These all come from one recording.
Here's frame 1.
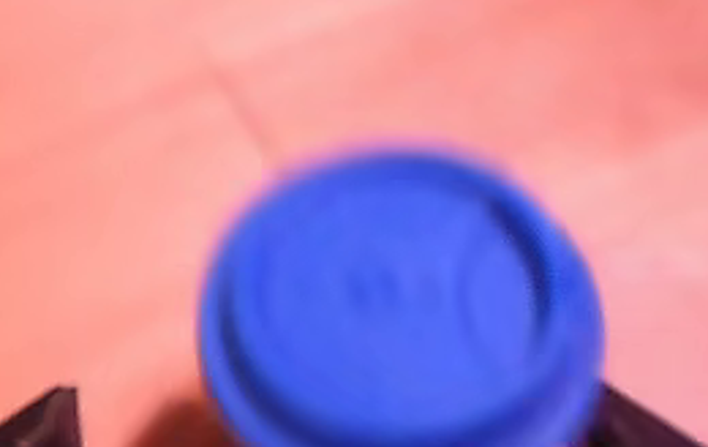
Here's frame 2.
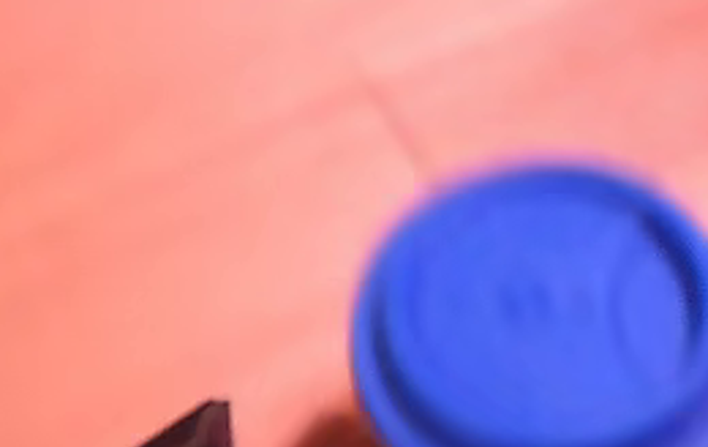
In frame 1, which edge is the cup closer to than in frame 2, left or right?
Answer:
left
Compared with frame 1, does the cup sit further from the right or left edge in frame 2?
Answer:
left
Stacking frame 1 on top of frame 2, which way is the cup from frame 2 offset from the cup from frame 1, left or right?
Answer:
right
